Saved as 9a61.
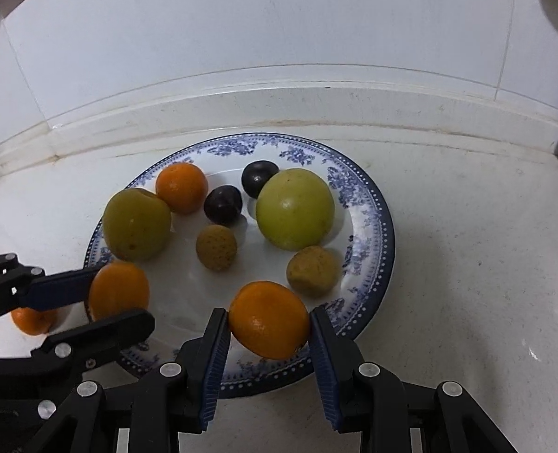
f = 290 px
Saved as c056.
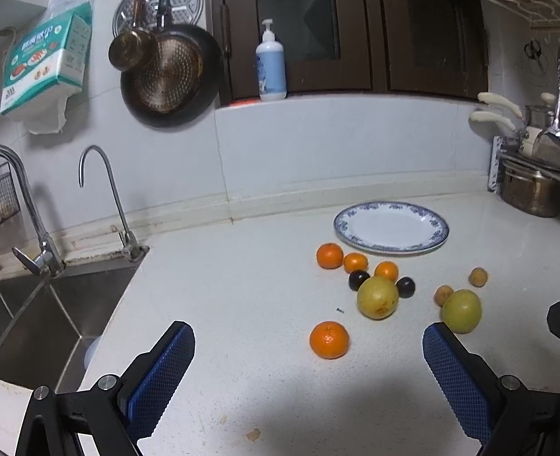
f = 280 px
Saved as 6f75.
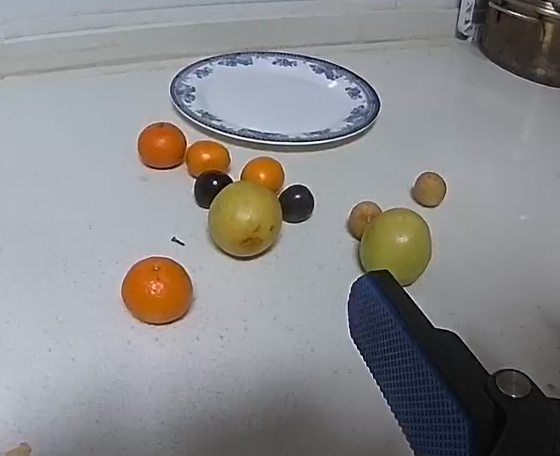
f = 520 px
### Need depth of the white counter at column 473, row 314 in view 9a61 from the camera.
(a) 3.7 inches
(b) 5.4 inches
b

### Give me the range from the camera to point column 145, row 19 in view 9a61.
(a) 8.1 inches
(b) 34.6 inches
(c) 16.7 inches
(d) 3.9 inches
a

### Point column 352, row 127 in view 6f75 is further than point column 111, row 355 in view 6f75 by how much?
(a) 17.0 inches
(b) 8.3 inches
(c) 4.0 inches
b

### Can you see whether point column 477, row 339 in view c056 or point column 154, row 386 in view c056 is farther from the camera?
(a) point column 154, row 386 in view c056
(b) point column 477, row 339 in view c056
b

